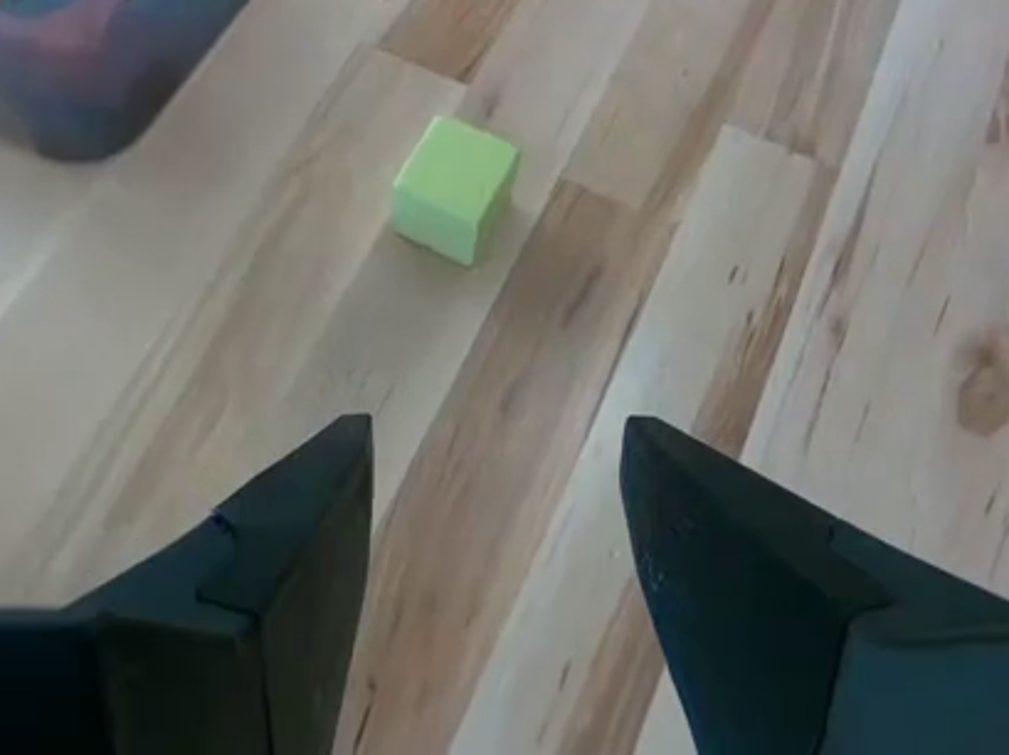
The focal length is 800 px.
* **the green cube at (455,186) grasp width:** 3 cm.
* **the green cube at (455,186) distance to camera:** 24 cm.
